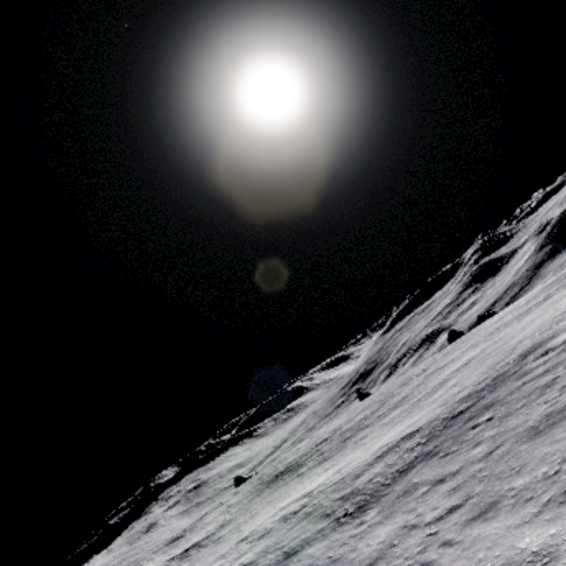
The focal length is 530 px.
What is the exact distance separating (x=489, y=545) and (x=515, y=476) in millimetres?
2057

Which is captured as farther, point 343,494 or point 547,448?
point 343,494

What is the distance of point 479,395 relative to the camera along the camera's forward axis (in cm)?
1760

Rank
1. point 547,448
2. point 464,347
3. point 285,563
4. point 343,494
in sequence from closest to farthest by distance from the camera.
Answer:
point 547,448 < point 285,563 < point 343,494 < point 464,347

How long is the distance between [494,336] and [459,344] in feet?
25.7

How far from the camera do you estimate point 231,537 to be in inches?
1151

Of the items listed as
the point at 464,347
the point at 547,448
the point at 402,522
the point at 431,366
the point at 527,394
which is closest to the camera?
the point at 547,448

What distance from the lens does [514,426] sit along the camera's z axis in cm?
1195

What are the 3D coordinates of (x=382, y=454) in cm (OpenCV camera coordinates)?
(393, 693, 2037)

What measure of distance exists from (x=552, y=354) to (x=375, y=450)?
9473mm

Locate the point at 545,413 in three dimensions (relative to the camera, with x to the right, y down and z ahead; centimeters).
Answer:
(562, 288, 1121)

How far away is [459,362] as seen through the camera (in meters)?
28.3

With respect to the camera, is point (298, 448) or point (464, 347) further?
point (298, 448)

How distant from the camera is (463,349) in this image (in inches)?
1266

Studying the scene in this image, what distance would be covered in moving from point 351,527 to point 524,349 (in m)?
9.55

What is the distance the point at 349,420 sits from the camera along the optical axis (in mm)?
40860

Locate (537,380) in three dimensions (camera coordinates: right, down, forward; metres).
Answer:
(6.81, 2.73, 14.09)

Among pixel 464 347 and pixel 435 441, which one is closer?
pixel 435 441

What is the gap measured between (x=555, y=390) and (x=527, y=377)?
10.2ft

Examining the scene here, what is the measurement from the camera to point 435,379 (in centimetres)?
2931

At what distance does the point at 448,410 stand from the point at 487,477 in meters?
9.14

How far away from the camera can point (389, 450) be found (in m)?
20.3

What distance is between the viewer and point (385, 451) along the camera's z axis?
20.5 metres
